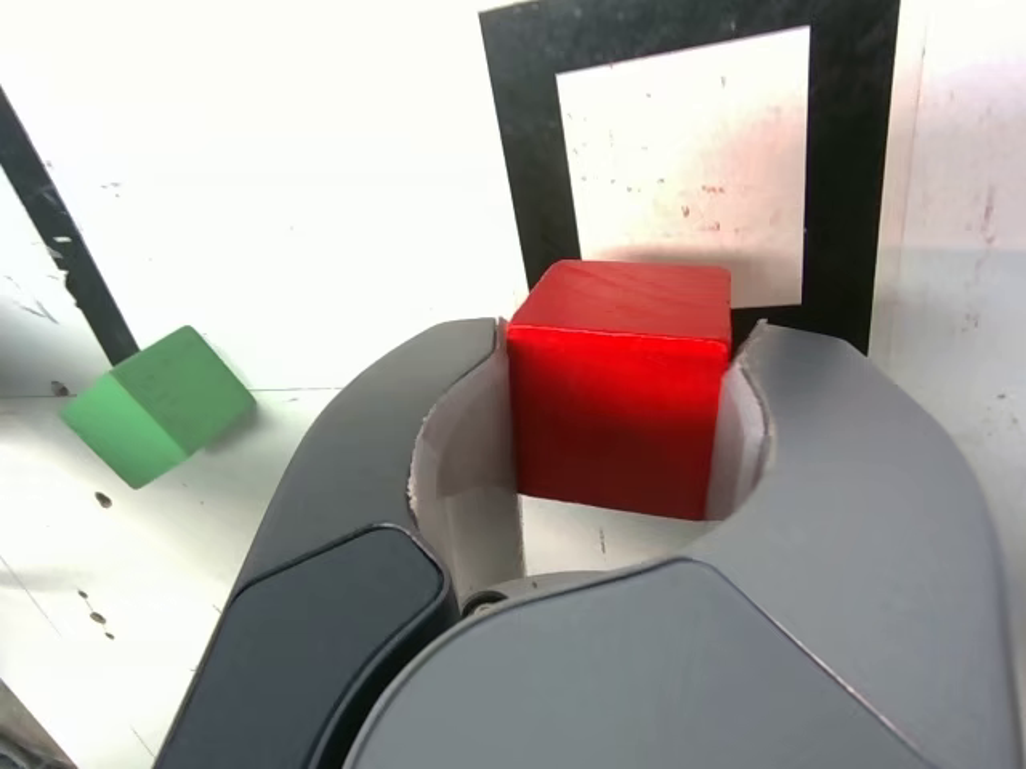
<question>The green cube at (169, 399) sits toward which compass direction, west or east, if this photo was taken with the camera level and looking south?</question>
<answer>east</answer>
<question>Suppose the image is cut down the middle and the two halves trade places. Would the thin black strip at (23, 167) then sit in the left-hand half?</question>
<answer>no</answer>
